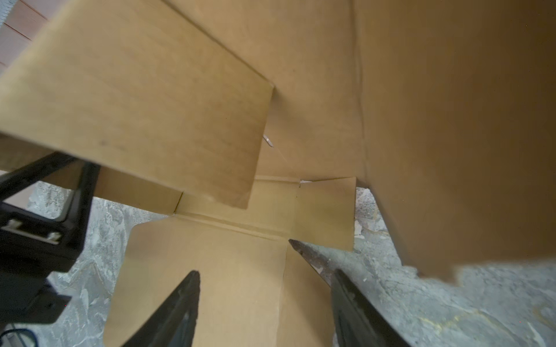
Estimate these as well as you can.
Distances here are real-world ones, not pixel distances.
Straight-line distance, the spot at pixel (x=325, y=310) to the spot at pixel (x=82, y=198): 20.1cm.
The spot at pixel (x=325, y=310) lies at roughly 14.4cm from the camera.
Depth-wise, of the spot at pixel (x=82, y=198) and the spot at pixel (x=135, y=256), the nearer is the spot at pixel (x=82, y=198).
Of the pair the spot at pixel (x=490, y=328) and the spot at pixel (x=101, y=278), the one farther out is the spot at pixel (x=101, y=278).
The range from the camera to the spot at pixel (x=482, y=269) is 12.5cm.
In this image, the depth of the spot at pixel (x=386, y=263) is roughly 14.4cm.
